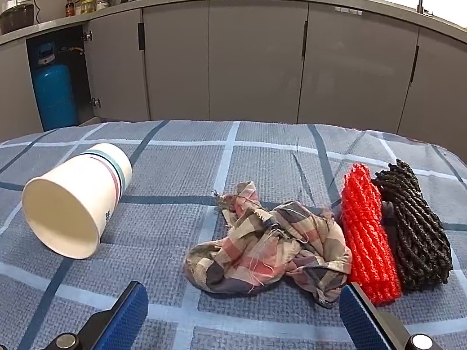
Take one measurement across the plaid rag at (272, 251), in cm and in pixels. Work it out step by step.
Physical size ≈ 6.2 cm
Edge pixels: (258, 290), (292, 200)
Size in pixels = sqrt((292 - 258)^2 + (290 - 200)^2) = 96 px
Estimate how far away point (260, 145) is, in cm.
30.4
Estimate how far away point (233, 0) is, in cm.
89.0
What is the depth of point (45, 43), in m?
1.10
